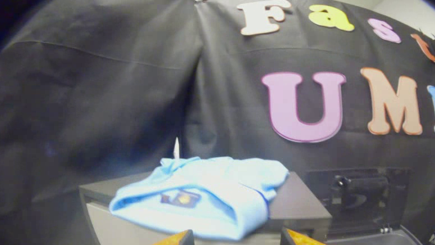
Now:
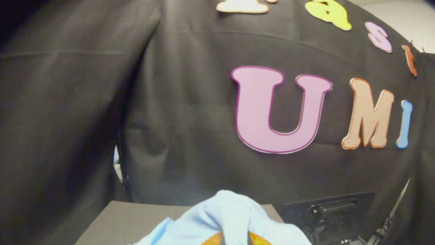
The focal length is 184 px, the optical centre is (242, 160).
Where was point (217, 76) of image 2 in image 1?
[252, 85]
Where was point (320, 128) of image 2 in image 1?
[344, 116]
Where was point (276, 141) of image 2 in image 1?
[307, 131]
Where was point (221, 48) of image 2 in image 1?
[251, 63]
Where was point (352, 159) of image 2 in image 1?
[387, 146]
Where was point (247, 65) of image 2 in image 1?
[272, 72]
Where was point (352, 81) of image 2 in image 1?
[363, 70]
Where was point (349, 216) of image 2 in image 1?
[382, 194]
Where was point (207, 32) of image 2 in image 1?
[239, 52]
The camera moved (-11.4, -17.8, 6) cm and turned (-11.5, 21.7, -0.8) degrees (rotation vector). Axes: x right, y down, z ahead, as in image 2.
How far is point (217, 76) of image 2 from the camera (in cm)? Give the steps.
Same point in image 1: (252, 85)
Lens distortion: too large to triangulate
Depth: about 48.4 cm
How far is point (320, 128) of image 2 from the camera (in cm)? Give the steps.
Same point in image 1: (344, 116)
Lens distortion: too large to triangulate
Depth: about 56.7 cm
